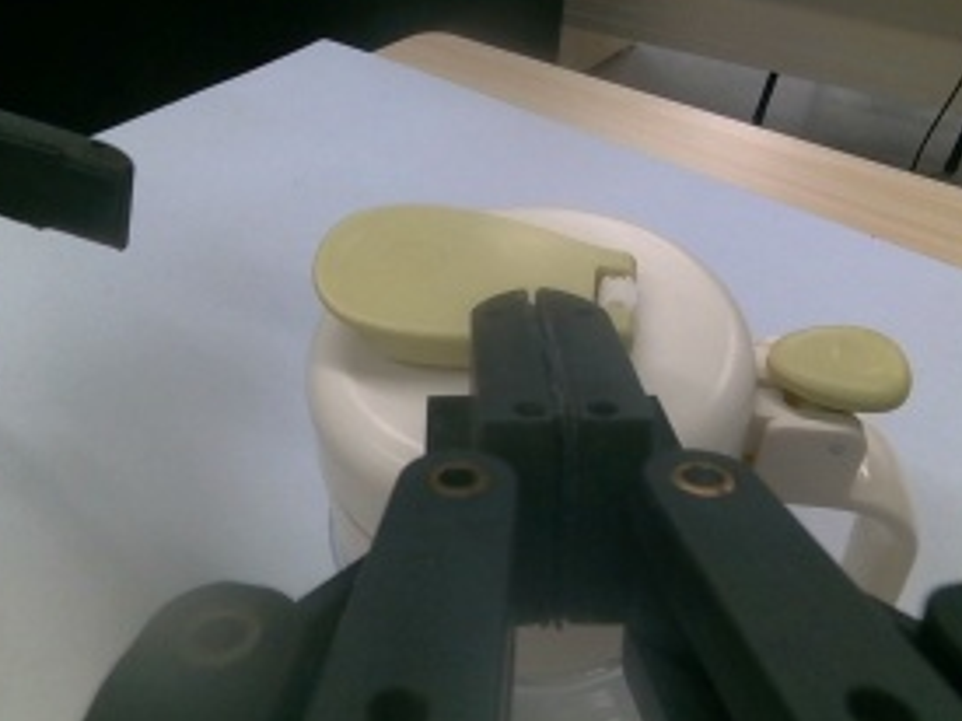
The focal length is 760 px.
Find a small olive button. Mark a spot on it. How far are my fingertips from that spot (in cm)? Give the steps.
Where the fingertips would meet: pixel (524, 355), depth ≈ 11.2 cm
Small olive button: pixel (834, 369), depth ≈ 12.1 cm
Ahead = object depth − fingertip depth = 12.1 − 11.2 = 0.9 cm
Right of the fingertips ≈ 5.0 cm
Down from the fingertips ≈ 0.3 cm
Total distance = √(ahead² + right² + down²) = √(0.9² + 5.0² + 0.3²) = 5.1 cm
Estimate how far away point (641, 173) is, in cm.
38.4
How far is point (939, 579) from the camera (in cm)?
21.0
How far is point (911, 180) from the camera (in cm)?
40.3
